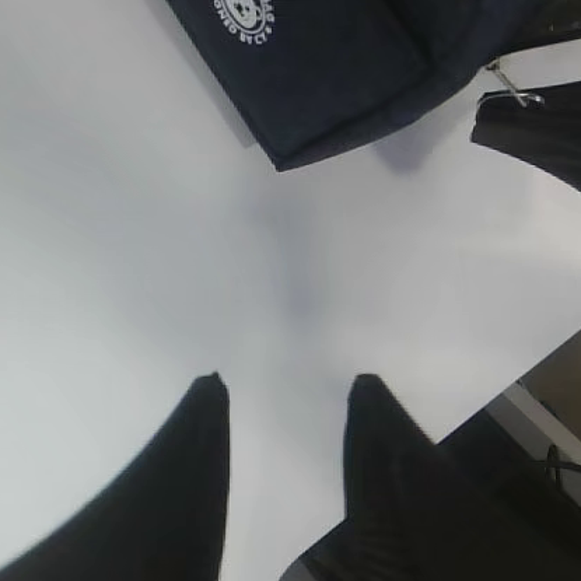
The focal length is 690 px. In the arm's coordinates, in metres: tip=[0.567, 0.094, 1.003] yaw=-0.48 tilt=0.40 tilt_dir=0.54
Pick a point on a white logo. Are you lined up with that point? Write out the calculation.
White logo: at (245, 13)
Spot straight below the gripper: (182, 297)
Error right in the picture: about 0.020 m
Error up in the picture: about 0.126 m
Picture right, in the arm's axes = (cos(yaw), sin(yaw)) = (cos(-0.48), sin(-0.48)) = (0.887, -0.462)
Picture up, in the arm's axes = (-sin(yaw), cos(yaw)) = (0.462, 0.887)
Move = error right * picture right + error up * picture up = 0.020 * (0.887, -0.462) + 0.126 * (0.462, 0.887) = (0.076, 0.103) m
Goal = tip + move = (0.567, 0.094) + (0.076, 0.103) = (0.643, 0.197) m
Length of the move = sqrt(0.076^2 + 0.103^2) = 0.128 m
Lined up (within 0.02 m)? 0.128 >= 0.02, so no
